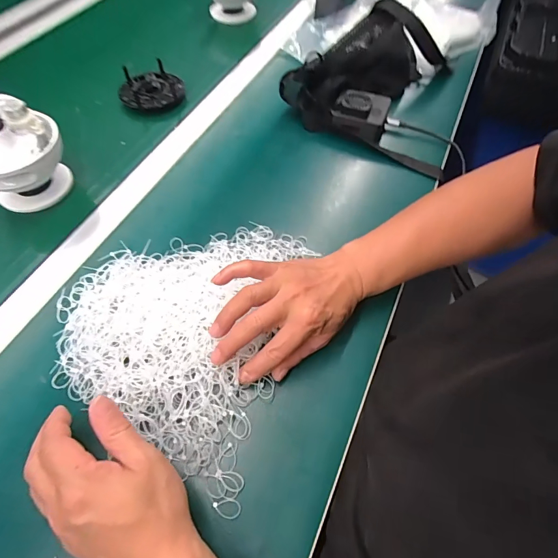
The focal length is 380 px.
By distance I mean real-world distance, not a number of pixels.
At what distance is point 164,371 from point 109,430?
3.32 inches

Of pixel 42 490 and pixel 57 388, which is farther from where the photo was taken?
pixel 57 388

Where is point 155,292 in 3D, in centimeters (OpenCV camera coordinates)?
(-12.5, 1.4, 38.8)

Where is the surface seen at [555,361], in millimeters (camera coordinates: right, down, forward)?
(149, 45, 208)

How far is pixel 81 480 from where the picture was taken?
0.827 ft

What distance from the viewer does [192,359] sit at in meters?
0.362

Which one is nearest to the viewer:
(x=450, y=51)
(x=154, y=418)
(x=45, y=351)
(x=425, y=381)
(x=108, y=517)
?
(x=108, y=517)

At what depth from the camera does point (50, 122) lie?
18.41 inches

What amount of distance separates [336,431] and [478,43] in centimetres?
76.8

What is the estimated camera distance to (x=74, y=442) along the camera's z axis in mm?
276

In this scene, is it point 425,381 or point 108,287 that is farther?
point 108,287

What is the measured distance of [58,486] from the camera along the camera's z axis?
0.834ft

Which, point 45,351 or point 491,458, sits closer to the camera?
point 491,458

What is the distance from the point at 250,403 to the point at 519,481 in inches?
8.88

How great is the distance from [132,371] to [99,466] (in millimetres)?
103

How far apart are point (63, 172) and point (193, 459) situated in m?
0.415

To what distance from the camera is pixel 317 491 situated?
32.5 cm

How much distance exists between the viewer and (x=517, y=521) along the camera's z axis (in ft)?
0.585

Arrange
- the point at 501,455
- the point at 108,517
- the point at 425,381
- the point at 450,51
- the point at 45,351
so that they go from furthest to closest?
the point at 450,51
the point at 45,351
the point at 425,381
the point at 108,517
the point at 501,455

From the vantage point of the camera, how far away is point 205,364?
1.190 ft

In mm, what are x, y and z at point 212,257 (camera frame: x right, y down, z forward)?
(-75, -24, 430)

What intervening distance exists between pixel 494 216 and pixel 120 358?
1.233 feet

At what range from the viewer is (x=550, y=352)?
0.214 metres
